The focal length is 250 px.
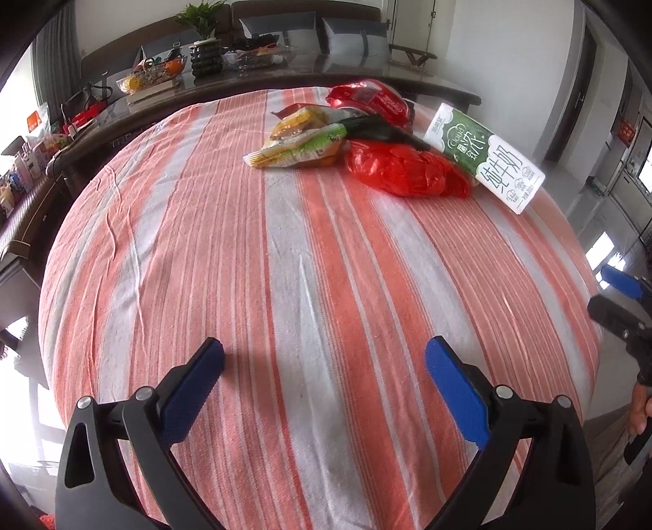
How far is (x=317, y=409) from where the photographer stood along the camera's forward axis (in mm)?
97

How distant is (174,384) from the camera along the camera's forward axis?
6.9 cm

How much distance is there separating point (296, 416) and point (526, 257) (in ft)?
0.698

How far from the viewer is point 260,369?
0.348 feet

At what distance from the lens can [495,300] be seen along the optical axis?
0.135 meters

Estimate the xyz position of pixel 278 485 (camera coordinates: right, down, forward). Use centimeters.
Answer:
(-2.0, 8.9, 7.5)

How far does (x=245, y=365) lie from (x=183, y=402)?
41mm

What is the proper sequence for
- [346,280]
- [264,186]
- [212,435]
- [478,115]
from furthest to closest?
[478,115] > [264,186] > [346,280] > [212,435]

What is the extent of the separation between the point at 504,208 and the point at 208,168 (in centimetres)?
29.8

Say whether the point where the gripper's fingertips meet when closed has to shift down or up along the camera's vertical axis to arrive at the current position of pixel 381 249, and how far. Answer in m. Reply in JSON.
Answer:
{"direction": "up", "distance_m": 0.050}

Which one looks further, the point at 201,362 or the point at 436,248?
the point at 436,248

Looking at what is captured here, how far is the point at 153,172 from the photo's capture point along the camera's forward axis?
0.674 feet

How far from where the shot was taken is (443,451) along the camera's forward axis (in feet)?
0.277

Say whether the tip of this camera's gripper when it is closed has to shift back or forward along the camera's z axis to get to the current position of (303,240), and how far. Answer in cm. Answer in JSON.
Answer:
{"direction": "forward", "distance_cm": 2.5}

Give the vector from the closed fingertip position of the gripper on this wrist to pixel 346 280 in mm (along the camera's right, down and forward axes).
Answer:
(12, -31, 8)

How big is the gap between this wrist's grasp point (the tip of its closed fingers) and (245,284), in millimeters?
53

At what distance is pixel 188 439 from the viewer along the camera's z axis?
82 mm

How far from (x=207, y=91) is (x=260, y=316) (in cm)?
50.5

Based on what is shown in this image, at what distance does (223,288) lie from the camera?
0.429ft

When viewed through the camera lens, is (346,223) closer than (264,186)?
Yes

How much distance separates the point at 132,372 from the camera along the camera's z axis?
95 mm

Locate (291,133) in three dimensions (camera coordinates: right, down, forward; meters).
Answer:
(-0.028, -0.113, 0.179)

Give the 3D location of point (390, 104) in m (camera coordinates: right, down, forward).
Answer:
(0.065, -0.169, 0.203)

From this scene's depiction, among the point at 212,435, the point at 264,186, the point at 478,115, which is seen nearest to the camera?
the point at 212,435

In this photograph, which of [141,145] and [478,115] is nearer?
[141,145]

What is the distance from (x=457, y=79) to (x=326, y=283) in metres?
3.059

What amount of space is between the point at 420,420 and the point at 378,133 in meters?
0.196
